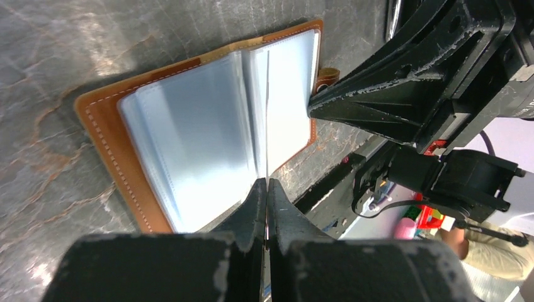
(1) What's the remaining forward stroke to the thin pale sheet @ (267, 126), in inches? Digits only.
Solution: 2.1
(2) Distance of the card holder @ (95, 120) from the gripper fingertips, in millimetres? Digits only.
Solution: 86
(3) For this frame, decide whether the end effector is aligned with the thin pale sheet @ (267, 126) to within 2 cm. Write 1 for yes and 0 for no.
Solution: 1
